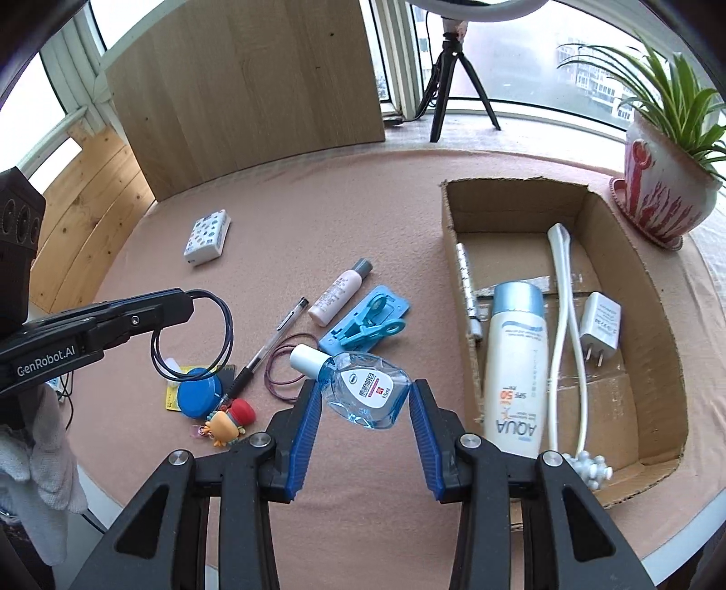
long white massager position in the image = (x=563, y=336)
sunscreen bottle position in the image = (x=515, y=368)
